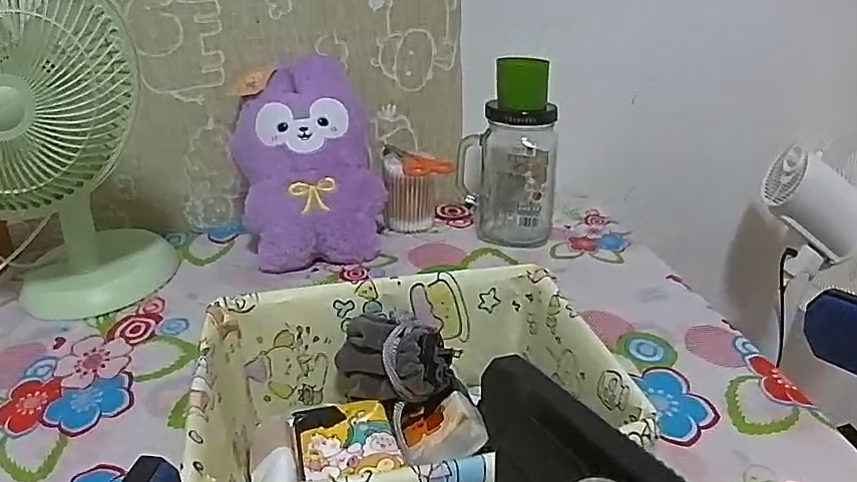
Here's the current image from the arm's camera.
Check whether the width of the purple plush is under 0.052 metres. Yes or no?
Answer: no
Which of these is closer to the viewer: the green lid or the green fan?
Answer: the green fan
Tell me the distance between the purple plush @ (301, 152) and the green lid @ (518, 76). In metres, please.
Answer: approx. 0.218 metres
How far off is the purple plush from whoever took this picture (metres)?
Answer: approx. 0.567 metres
